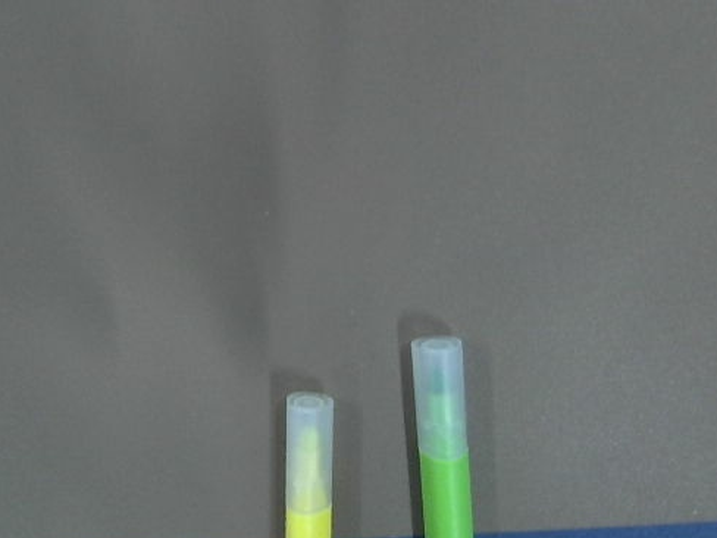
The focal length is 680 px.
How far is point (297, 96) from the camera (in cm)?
21.1
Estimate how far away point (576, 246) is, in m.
0.213
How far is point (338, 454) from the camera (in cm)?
23.1
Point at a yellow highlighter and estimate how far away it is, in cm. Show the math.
Pixel: (309, 412)
Edges: (287, 495), (331, 496)
Apparent span = √((331 − 287)² + (496 − 495)²) = 44 px
True span ≈ 1.5 cm
Depth = focal length × true span ÷ apparent span = 680 × 1.5 ÷ 44 = 23.2 cm
